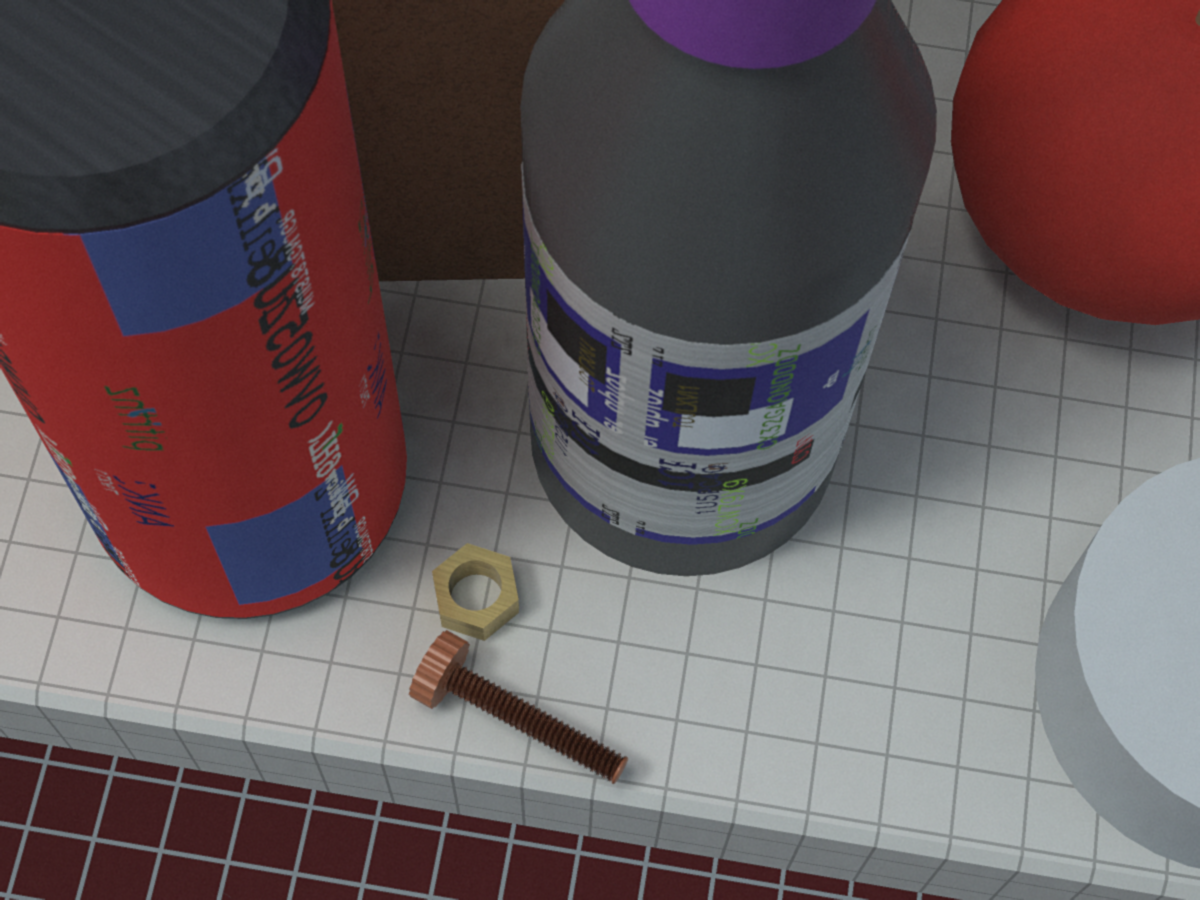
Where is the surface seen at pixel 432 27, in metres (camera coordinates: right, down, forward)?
(-0.024, -0.060, 0.291)

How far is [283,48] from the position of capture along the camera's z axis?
0.22m

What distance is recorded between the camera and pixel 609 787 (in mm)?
324

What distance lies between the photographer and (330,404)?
278 millimetres

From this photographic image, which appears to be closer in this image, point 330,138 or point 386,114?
point 330,138

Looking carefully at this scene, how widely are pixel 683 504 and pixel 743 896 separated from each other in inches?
38.65

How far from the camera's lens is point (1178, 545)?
1.026 feet

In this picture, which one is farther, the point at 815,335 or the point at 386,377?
the point at 386,377

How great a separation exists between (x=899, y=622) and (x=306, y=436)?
11.0 cm

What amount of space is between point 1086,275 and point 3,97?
0.18 metres

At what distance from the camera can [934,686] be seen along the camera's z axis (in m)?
0.33

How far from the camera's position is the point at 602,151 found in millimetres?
241

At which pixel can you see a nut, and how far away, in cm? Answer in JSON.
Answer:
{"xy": [469, 566], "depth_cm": 33.4}

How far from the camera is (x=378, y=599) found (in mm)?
336

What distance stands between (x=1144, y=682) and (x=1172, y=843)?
29 mm

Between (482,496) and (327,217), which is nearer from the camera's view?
(327,217)

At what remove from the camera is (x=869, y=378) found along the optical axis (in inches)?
13.93

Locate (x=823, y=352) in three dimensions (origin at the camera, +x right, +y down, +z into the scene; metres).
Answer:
(0.029, -0.013, 0.271)
